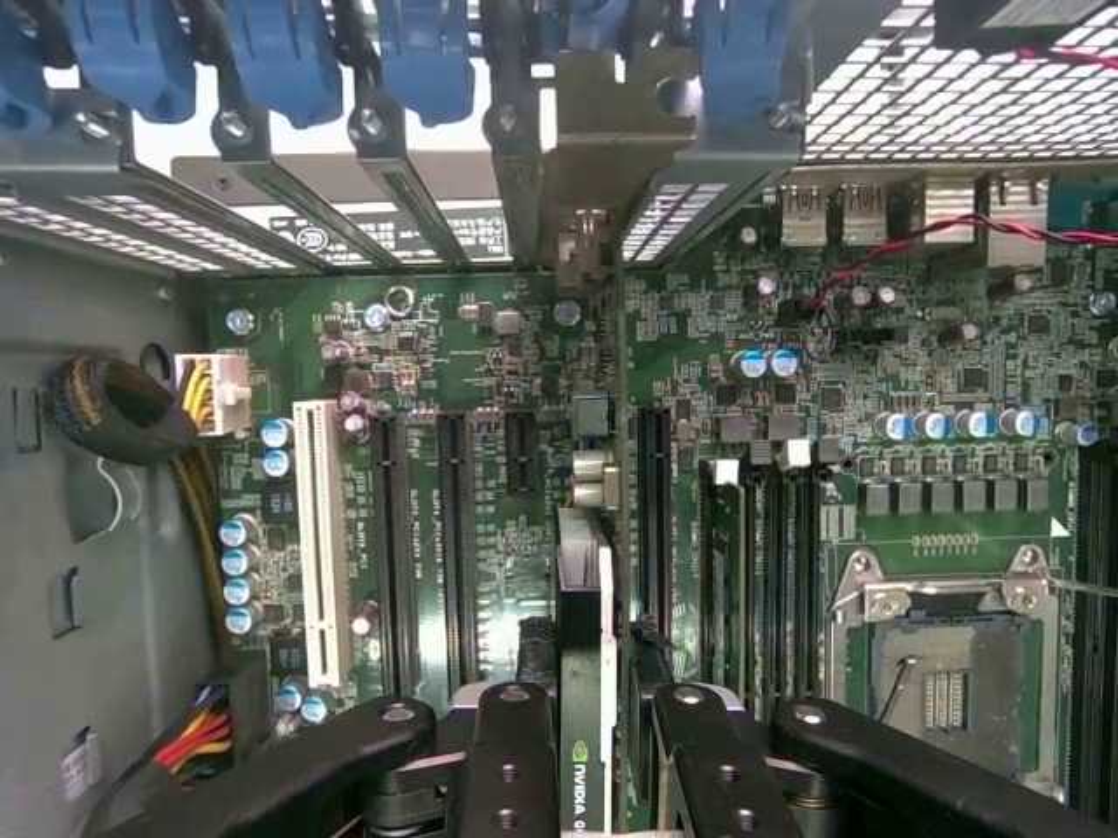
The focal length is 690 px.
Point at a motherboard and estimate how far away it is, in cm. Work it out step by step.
Pixel: (832, 493)
Opposite edges: (223, 494), (1077, 520)
Size in pixels = sqrt((1077 - 223)**2 + (520 - 494)**2) = 854 px
True size ~ 27.4 cm
Depth = focal length * true size / size in pixels = 690 * 27.4 / 854 = 22.1 cm
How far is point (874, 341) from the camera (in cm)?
20.6
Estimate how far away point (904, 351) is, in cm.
21.6
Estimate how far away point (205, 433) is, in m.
0.187
